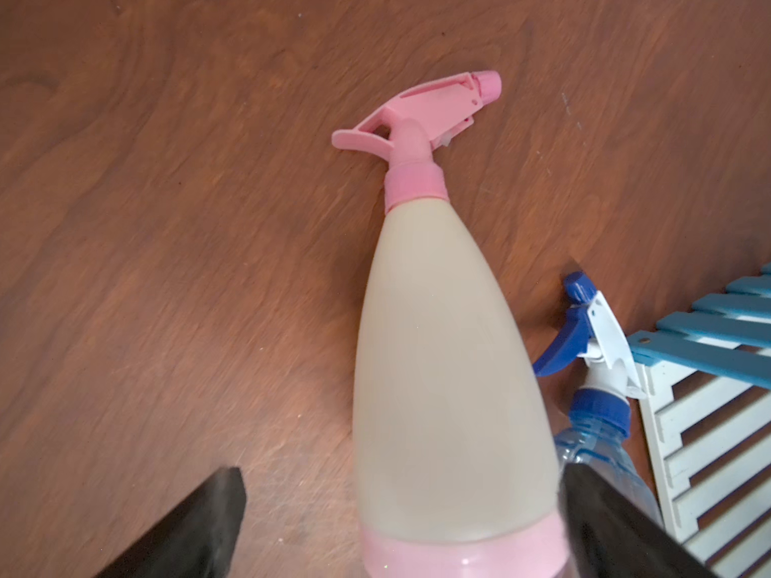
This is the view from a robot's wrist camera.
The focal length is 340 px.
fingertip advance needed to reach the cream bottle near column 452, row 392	1.0 in
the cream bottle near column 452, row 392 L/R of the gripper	right
